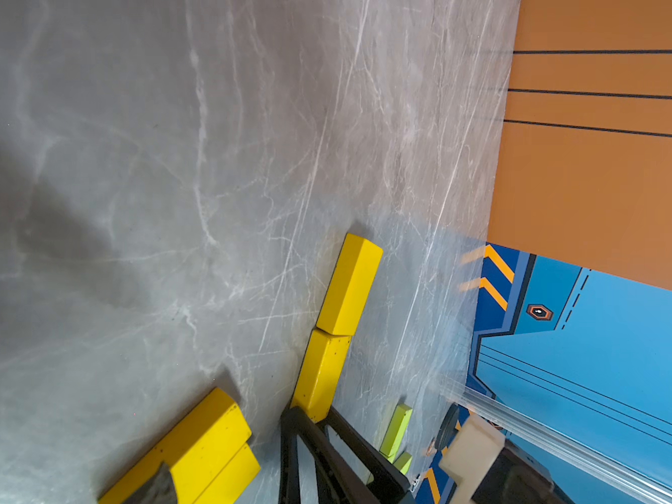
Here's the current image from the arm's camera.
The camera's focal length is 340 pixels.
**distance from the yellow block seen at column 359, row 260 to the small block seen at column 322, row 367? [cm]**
Around 6.8 centimetres, point to point.

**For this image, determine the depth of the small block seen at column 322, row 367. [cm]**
Its depth is about 21.7 centimetres.

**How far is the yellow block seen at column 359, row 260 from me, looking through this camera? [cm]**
Close to 21.1 centimetres.

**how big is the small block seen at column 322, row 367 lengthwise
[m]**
My estimate is 0.052 metres.

